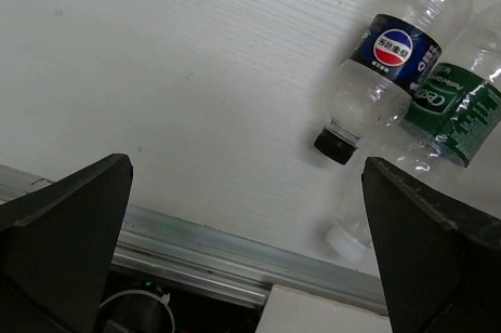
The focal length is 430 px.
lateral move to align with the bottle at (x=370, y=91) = Right by 3.3 inches.
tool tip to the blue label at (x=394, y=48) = 7.7 inches.
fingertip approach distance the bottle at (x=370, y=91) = 5.1 inches.
